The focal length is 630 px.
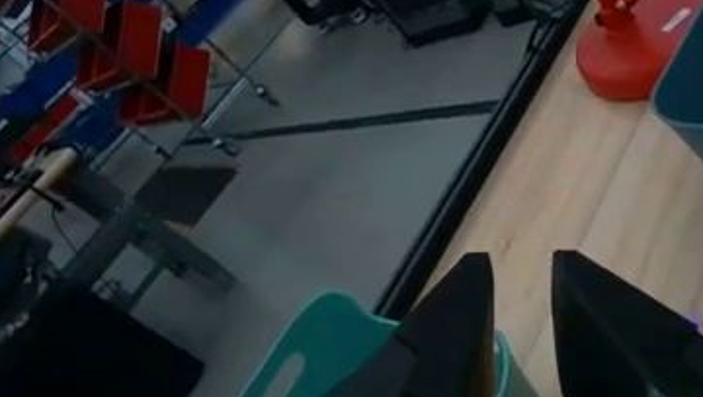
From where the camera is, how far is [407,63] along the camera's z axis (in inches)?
123.86

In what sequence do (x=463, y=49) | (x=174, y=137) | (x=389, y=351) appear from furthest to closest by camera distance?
(x=174, y=137), (x=463, y=49), (x=389, y=351)

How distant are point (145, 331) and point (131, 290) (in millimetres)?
659

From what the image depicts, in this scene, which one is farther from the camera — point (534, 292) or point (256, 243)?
point (256, 243)

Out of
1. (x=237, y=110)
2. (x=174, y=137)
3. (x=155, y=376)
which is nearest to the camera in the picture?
(x=155, y=376)

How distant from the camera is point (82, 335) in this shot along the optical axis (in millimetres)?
2276

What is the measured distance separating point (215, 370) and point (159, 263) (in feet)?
2.161

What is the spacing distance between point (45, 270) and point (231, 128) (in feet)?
6.318

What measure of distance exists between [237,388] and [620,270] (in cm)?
203.8

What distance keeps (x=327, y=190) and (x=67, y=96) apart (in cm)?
280.9

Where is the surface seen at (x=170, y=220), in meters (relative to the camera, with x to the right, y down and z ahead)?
(-1.030, 0.120, 3.919)

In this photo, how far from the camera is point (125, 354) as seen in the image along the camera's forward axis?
2338 mm

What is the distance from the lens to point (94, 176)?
2.684 meters

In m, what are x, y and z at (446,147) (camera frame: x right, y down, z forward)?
(0.361, -0.191, 2.353)

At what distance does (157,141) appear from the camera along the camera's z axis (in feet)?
16.081

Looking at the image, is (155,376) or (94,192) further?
(94,192)

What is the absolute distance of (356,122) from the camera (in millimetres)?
3079

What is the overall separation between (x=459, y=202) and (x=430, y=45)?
8.784 feet

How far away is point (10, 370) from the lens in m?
2.152

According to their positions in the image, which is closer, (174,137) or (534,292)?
(534,292)

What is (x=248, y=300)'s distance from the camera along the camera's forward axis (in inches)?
103.48

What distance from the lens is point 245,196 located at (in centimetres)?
338.8

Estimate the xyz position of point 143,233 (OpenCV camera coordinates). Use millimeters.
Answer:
(-821, 138, 2724)
